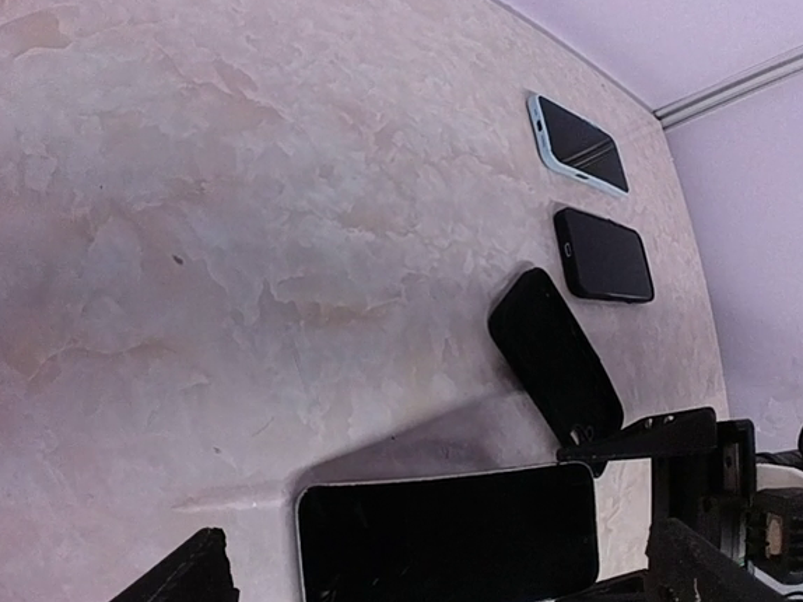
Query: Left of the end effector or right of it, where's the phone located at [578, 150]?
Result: Right
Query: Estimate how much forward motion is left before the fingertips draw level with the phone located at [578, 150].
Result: Approximately 39 cm
